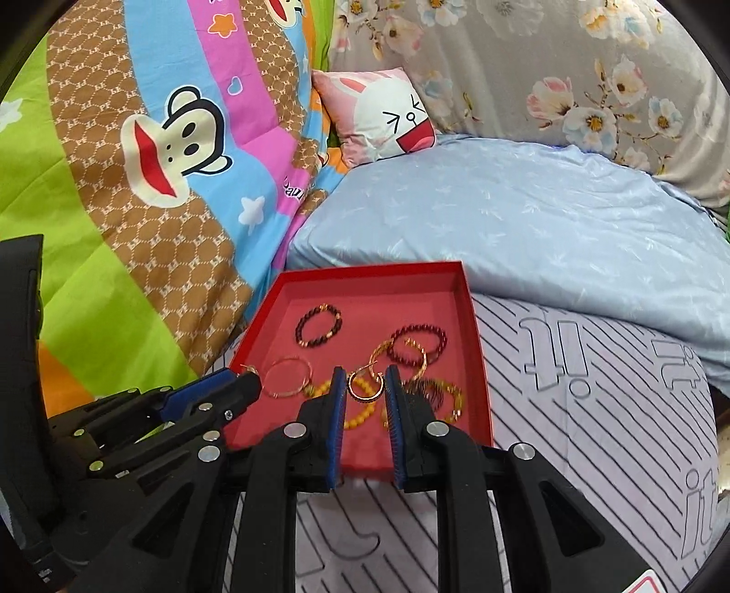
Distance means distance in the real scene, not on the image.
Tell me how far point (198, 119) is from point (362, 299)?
0.38m

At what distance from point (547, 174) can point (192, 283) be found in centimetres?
81.2

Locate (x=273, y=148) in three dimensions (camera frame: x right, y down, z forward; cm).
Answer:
(-17.0, -29.0, 44.1)

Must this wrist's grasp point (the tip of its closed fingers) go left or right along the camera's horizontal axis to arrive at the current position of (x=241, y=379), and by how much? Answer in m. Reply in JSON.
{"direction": "left", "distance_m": 0.068}

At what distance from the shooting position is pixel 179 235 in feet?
0.99

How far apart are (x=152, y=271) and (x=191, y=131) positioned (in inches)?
8.82

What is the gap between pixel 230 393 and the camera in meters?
0.13

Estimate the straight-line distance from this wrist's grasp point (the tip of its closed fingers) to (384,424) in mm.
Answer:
130

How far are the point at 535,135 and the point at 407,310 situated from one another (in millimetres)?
911

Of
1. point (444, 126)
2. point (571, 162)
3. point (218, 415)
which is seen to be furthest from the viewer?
point (444, 126)

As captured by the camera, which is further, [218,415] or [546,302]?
[546,302]

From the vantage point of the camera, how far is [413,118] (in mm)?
728

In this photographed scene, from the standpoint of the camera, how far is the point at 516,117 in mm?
716

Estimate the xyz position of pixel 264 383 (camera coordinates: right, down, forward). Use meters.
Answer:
(-0.114, 0.086, 0.297)

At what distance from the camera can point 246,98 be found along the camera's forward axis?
37.7cm

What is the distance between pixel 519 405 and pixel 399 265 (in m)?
0.21

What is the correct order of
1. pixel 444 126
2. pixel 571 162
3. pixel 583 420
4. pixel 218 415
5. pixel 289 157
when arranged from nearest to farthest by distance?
pixel 218 415
pixel 583 420
pixel 289 157
pixel 571 162
pixel 444 126

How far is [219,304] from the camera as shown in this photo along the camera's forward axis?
1.149ft

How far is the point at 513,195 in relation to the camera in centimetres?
47.8

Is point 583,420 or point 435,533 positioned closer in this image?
point 435,533

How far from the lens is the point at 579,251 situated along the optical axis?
32.6cm

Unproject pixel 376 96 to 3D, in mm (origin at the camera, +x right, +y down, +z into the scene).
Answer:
(29, -615, 662)

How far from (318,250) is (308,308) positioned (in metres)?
0.11

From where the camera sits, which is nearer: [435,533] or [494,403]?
[435,533]

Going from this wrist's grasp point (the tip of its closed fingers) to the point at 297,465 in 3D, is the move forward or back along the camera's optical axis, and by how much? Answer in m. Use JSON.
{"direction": "back", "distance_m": 0.062}

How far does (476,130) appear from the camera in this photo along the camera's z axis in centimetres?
82.9

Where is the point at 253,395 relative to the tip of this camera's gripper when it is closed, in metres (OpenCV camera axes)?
(-0.065, 0.014, 0.017)
